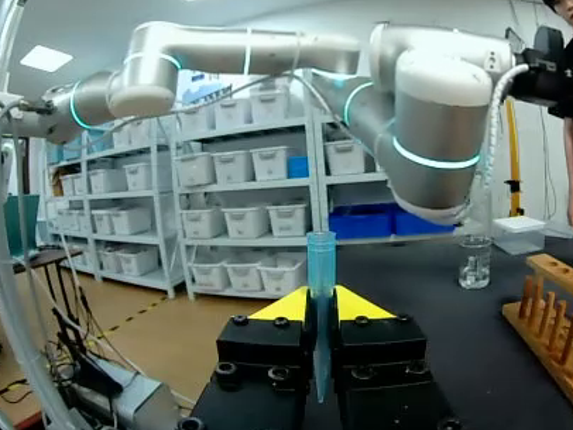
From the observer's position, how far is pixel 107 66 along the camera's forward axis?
3171 mm

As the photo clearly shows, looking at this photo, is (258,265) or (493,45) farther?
(258,265)

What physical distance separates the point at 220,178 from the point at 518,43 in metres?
2.376

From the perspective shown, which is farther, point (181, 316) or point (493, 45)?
point (181, 316)

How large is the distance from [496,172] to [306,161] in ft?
5.295

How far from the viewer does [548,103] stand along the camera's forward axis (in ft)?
0.837

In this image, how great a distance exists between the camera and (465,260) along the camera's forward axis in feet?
1.464

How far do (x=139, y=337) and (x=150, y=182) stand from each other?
4.351ft

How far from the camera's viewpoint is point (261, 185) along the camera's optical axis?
6.953ft

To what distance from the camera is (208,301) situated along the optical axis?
2.392 metres

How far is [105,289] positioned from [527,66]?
132.13 inches

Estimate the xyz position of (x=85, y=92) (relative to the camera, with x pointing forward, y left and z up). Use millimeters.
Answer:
(472, 424, 231)

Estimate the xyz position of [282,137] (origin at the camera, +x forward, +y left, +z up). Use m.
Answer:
(2.476, 0.036, 0.657)

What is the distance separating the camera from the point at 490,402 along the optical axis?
0.617ft

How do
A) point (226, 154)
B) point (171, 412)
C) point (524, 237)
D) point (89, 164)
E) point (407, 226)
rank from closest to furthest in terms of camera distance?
point (524, 237), point (171, 412), point (407, 226), point (226, 154), point (89, 164)

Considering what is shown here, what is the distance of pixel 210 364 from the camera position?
4.869ft

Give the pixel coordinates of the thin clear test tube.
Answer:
[318,261]

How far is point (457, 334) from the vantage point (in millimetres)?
322
